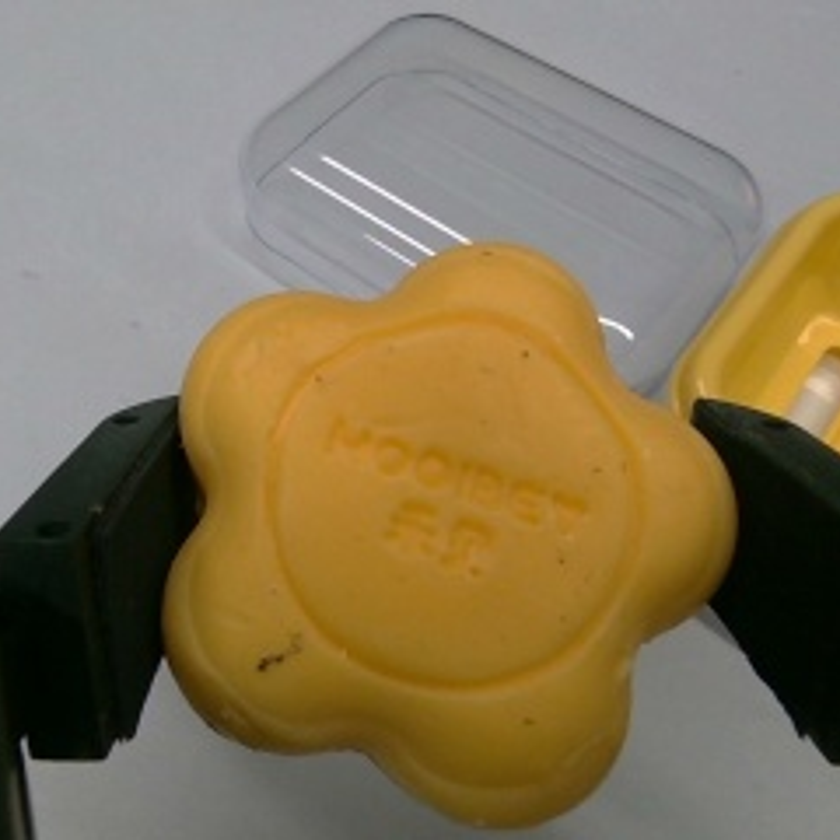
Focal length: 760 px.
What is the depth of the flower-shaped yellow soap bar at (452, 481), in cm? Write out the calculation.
Physical size ≈ 5.3 cm
Opposite edges: (359, 746), (533, 255)
Apparent size = √((533 - 359)² + (746 - 255)²) = 521 px
Distance = focal length × physical size / apparent size = 760 × 5.3 / 521 = 7.7 cm
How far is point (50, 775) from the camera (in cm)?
15.1
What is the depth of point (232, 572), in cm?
7.2
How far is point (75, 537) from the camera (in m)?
0.066
